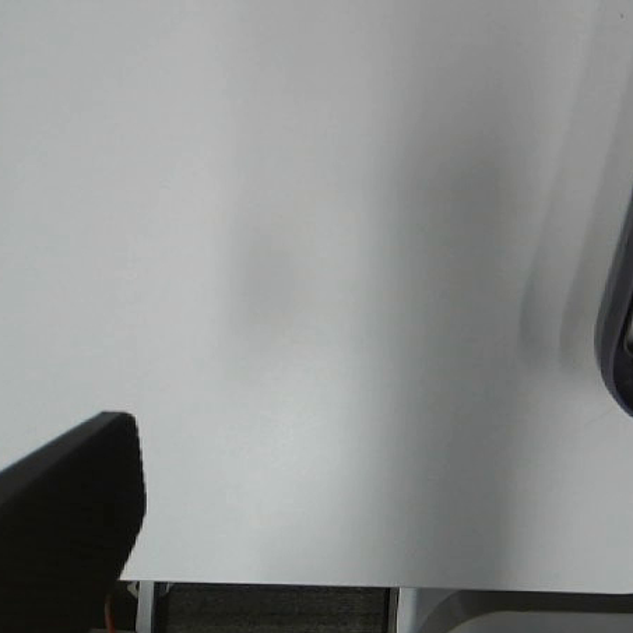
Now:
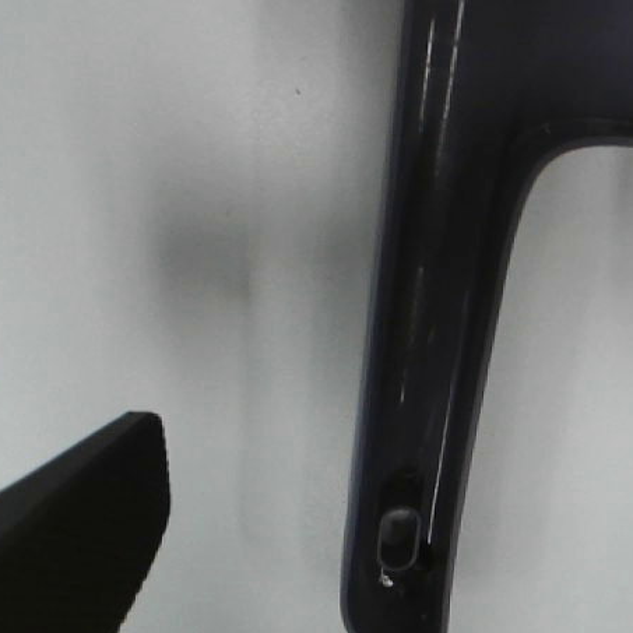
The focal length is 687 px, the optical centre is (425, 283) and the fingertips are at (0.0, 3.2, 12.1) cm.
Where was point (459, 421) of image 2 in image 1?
out of view
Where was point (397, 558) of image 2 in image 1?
out of view
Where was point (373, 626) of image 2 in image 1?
[624, 391]
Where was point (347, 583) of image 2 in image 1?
[611, 351]
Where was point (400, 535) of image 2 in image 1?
out of view
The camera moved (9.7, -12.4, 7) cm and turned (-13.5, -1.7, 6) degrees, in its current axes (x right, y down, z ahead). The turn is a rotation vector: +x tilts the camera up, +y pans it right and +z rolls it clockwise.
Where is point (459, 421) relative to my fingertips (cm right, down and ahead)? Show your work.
Match in image 1: out of view, so can't triangulate
Depth ≈ 18.2 cm
Right of the camera = (x - centre x) × depth / focal length = (459 - 425) × 18.2 / 687 = 0.9 cm
Down from the camera = (y - centre y) × depth / focal length = (421 - 283) × 18.2 / 687 = 3.7 cm
From the fingertips = (right, down, depth) - fingertips = (0.9, 3.7, 18.2) - (0.0, 3.2, 12.1) = (0.9, 0.5, 6.1) cm
If I closed now, would that point be between the fingertips? no
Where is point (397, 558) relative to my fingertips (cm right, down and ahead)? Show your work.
Match in image 1: out of view, so can't triangulate
Depth ≈ 19.3 cm
Right of the camera = (x - centre x) × depth / focal length = (397 - 425) × 19.3 / 687 = -0.8 cm
Down from the camera = (y - centre y) × depth / focal length = (558 - 283) × 19.3 / 687 = 7.7 cm
From the fingertips = (right, down, depth) - fingertips = (-0.8, 7.7, 19.3) - (0.0, 3.2, 12.1) = (-0.8, 4.5, 7.2) cm
If I closed now, would that point be between the fingertips? no
